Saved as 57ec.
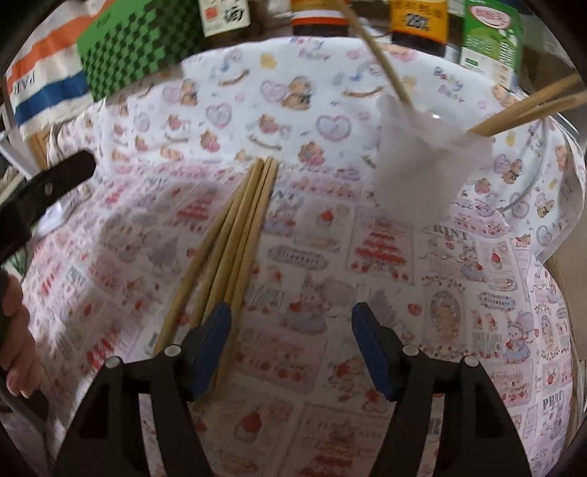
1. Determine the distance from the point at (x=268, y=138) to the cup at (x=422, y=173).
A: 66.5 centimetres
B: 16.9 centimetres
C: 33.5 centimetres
B: 16.9 centimetres
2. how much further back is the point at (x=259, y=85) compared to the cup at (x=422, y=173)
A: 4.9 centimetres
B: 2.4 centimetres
A: 4.9 centimetres
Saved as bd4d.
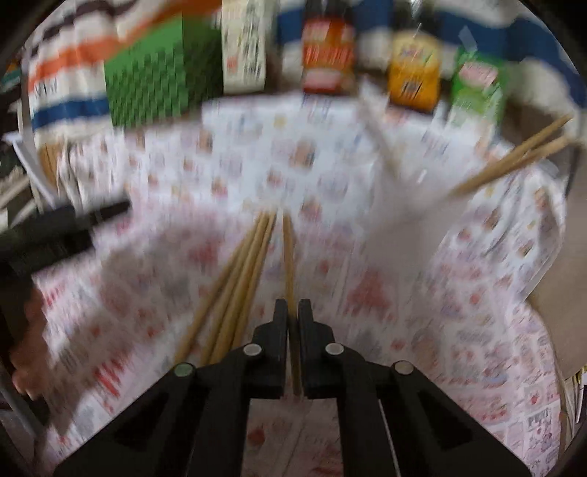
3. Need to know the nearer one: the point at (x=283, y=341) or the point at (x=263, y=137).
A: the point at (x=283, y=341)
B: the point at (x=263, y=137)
A: the point at (x=283, y=341)
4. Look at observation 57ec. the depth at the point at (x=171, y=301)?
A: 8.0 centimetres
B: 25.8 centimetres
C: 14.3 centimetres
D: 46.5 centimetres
C: 14.3 centimetres
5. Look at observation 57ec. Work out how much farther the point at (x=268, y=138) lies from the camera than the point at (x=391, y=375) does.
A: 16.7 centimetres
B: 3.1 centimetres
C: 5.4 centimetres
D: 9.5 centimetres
A: 16.7 centimetres
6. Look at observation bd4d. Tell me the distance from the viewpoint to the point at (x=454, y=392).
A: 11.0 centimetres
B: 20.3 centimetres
A: 11.0 centimetres
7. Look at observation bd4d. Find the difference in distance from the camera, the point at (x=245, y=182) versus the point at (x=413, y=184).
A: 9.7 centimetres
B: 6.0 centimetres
B: 6.0 centimetres
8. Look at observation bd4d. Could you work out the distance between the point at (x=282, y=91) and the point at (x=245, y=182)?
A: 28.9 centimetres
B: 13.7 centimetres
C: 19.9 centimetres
B: 13.7 centimetres
